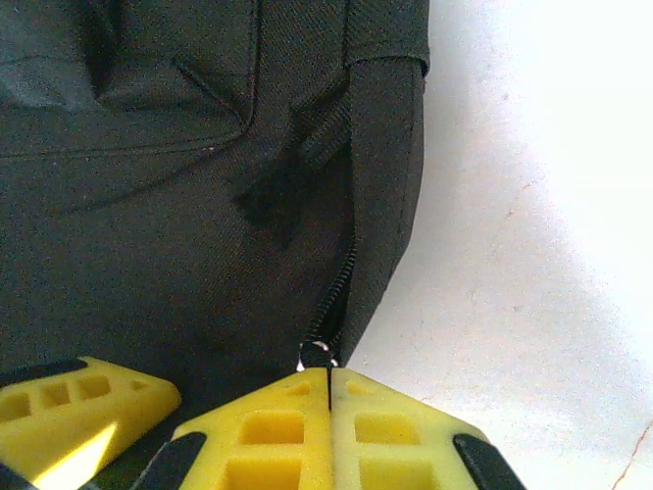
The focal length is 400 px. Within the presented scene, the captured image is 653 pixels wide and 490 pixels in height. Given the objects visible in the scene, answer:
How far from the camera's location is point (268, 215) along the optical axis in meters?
0.172

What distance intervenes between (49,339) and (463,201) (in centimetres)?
21.9

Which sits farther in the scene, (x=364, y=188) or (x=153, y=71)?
(x=153, y=71)

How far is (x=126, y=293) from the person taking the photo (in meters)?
0.196

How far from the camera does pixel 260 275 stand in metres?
0.177

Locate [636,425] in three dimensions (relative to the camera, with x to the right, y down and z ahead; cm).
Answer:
(12.7, 7.4, 16.1)

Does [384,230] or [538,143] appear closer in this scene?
[384,230]

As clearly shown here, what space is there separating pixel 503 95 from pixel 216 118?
119mm

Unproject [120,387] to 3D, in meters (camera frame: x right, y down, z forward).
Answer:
(-0.077, 0.055, 0.150)

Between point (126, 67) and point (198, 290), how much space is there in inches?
4.14

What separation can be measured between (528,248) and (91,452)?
0.189m

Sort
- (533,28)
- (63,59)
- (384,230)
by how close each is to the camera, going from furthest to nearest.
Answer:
(63,59) > (533,28) > (384,230)

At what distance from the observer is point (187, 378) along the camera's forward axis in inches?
7.25

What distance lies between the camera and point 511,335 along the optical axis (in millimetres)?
175

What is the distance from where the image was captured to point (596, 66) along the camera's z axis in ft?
0.480

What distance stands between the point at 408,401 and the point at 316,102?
4.76 inches

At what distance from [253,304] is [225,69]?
10.2 centimetres

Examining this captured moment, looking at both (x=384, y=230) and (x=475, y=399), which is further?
(x=475, y=399)

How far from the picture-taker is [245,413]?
70 mm

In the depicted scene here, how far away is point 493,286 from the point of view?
17.4 cm

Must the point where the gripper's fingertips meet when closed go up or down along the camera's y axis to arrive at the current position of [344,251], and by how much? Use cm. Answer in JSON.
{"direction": "up", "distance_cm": 3.1}

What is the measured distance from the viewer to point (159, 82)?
17.3 centimetres

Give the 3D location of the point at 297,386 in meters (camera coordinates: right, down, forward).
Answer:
(-0.005, 0.029, 0.081)

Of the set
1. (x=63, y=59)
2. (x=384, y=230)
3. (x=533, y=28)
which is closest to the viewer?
(x=384, y=230)

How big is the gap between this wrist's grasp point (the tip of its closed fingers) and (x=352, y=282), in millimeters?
39

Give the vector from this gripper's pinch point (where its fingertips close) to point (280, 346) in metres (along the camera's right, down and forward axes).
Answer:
(-0.021, 0.012, 0.084)

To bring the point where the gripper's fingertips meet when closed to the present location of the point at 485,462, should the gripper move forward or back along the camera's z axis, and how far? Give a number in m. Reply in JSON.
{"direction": "back", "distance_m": 0.037}
